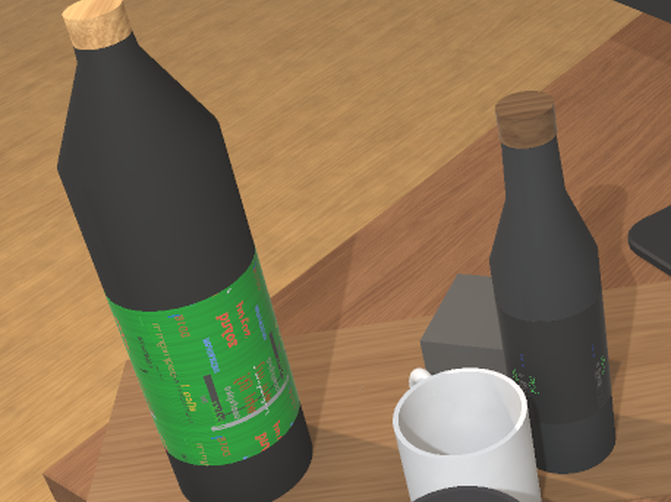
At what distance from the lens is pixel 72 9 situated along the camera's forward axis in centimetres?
60.9

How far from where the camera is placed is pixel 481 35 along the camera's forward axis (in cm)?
273.7

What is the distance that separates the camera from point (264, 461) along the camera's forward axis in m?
0.721

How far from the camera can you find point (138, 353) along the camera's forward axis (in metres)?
0.683

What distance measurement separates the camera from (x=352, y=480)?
73.7 cm

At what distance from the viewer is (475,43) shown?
271.0 cm

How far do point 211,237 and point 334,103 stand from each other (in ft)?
6.487

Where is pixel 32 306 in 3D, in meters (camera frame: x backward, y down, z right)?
(-2.151, 0.098, -0.530)

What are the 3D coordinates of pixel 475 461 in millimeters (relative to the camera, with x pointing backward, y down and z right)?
(-626, 111, 73)

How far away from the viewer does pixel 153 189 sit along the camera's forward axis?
614 millimetres

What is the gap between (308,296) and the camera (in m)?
0.915

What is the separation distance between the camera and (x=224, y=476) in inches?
28.32

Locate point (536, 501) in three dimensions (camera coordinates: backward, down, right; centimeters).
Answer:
(-67.3, 14.2, 11.4)
